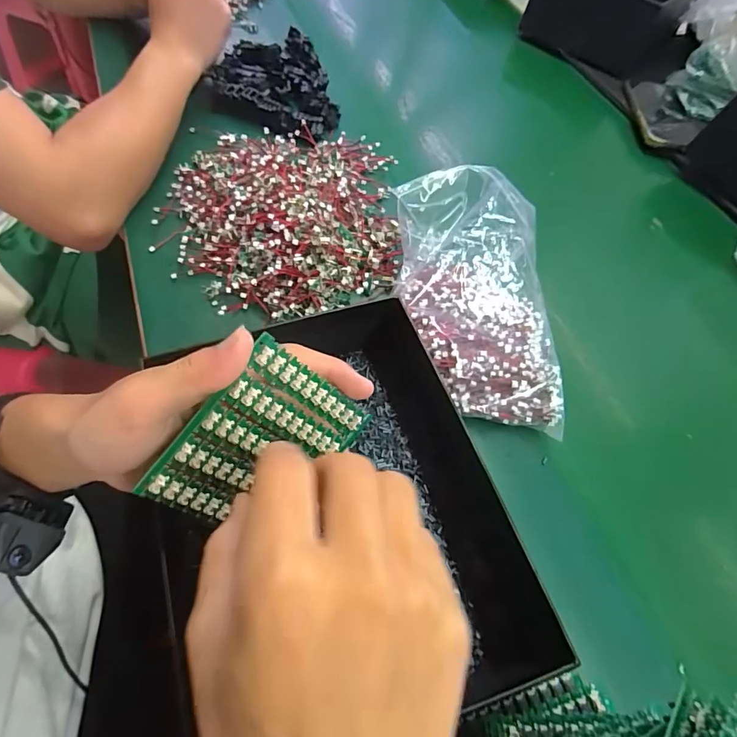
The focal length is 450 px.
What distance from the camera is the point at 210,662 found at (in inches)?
5.11

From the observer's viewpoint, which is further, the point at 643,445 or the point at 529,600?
the point at 643,445

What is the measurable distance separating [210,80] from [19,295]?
1.235 feet

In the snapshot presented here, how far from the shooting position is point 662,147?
64.9cm

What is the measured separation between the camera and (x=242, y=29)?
0.652 meters

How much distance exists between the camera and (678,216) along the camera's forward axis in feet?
2.099

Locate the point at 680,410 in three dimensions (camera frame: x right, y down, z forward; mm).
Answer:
(362, 52, 574)

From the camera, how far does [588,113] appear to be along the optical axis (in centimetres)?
72.8

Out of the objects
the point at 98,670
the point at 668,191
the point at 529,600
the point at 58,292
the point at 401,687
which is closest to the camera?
the point at 401,687

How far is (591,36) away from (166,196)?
2.203 feet

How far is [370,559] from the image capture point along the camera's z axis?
0.124 metres

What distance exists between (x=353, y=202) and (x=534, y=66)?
511 mm

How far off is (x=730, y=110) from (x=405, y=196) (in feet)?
1.422

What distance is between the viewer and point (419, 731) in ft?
0.399

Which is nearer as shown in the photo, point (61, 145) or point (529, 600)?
point (529, 600)

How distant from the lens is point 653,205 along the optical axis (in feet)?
2.209

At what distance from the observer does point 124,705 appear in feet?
1.162

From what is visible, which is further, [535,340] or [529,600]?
[535,340]

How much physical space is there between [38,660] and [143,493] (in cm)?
30.9

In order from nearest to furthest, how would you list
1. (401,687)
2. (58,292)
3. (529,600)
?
1. (401,687)
2. (529,600)
3. (58,292)

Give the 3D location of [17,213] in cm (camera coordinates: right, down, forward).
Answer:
(-32.5, -14.2, 38.5)

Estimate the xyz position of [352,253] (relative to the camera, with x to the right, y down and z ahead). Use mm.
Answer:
(-19, -106, 422)

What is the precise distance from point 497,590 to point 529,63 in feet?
2.640
